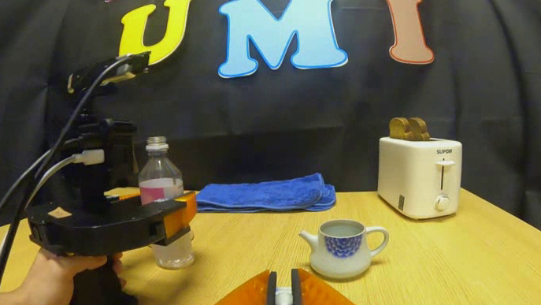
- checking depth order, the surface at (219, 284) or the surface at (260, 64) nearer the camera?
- The surface at (219, 284).
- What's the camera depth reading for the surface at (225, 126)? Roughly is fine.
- 687 mm.
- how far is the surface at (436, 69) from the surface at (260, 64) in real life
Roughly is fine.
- 517 mm.
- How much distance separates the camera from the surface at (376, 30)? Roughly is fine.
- 596 mm.
